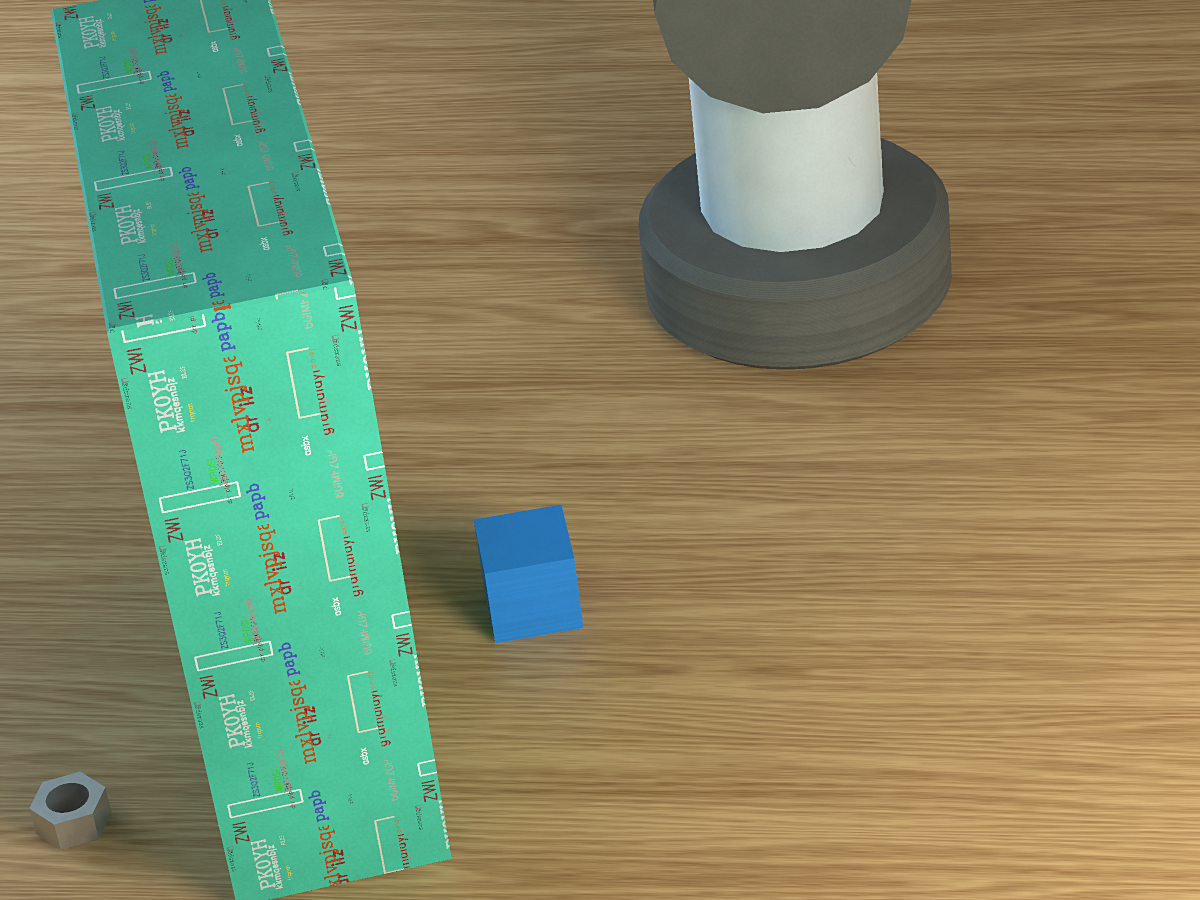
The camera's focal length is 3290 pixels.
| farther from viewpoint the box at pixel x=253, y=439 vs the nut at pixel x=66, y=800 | the nut |
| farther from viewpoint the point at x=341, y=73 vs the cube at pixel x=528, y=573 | the point at x=341, y=73 |
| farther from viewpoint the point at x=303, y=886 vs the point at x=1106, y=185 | the point at x=1106, y=185 |
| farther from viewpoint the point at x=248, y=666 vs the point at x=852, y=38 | the point at x=852, y=38 |
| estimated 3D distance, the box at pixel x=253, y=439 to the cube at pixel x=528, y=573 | 17.4 cm |
